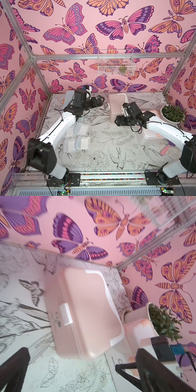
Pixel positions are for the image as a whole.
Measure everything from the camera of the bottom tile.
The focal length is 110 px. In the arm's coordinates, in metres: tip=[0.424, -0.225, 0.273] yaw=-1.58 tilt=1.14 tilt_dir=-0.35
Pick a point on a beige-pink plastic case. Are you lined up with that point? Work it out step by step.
Beige-pink plastic case: pixel (89, 304)
Where the gripper would land, going straight down: (21, 361)
Gap right in the image ≈ 0.101 m
Gap up in the image ≈ 0.117 m
Image right, in the arm's axes = (cos(yaw), sin(yaw)) = (cos(-1.58), sin(-1.58)) = (-0.009, -1.000)
Image up, in the arm's axes = (-sin(yaw), cos(yaw)) = (1.000, -0.009)
Move = gap right · image right + gap up · image up = 0.101 · (-0.009, -1.000) + 0.117 · (1.000, -0.009) = (0.116, -0.102) m
Target = tip + move = (0.424, -0.225) + (0.116, -0.102) = (0.540, -0.327) m
Distance to move = √(0.116² + (-0.102)²) = 0.154 m
Lined up (within 0.02 m)? 0.154 ≥ 0.02, so no
